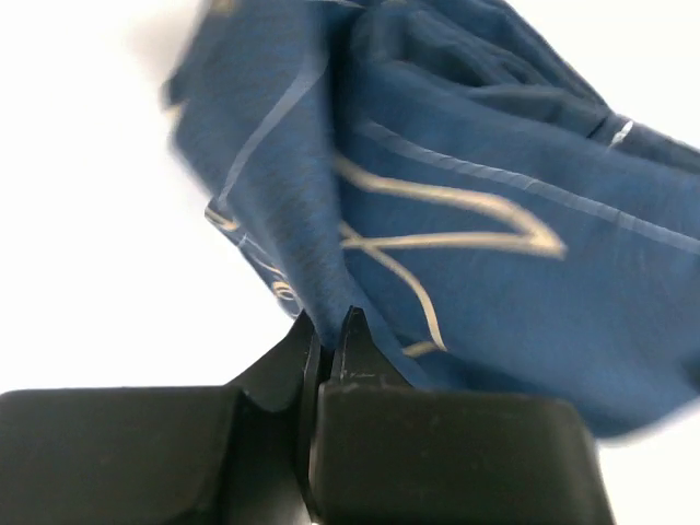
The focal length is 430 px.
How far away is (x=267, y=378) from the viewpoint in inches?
3.26

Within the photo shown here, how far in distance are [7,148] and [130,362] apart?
0.495 ft

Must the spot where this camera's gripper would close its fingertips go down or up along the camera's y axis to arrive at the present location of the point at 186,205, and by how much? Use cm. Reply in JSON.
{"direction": "up", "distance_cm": 5.9}

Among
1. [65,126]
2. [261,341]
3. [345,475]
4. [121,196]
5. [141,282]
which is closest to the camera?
[345,475]

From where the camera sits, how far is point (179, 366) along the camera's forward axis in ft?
1.060

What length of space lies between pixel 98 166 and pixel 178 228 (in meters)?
0.062

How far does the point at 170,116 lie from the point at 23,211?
100 mm

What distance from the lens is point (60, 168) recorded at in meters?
0.241

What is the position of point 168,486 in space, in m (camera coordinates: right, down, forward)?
(-0.013, 0.016, 0.031)

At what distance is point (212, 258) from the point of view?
0.318 m

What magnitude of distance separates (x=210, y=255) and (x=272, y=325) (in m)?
0.090

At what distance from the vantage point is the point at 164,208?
0.939ft

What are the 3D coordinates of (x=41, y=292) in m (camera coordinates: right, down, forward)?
(-0.181, 0.015, 0.249)

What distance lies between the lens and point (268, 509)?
6.2 centimetres

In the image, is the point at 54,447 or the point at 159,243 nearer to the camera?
the point at 54,447

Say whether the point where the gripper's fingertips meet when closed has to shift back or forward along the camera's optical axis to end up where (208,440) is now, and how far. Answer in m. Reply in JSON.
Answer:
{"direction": "back", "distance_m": 0.112}

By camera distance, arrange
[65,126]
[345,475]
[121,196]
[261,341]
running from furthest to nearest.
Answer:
[261,341] → [121,196] → [65,126] → [345,475]

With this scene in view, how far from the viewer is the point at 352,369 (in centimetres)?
8.8

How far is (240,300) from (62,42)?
19.9 cm

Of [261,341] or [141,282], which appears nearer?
[141,282]

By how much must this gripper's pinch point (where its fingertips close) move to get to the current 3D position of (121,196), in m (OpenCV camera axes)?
(-0.137, -0.061, 0.117)

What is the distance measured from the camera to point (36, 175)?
0.234 metres

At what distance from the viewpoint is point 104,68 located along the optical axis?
24.3cm

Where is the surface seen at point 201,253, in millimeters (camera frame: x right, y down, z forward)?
(-108, -10, 312)

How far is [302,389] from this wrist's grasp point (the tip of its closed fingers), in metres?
0.069

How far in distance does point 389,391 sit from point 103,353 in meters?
0.302
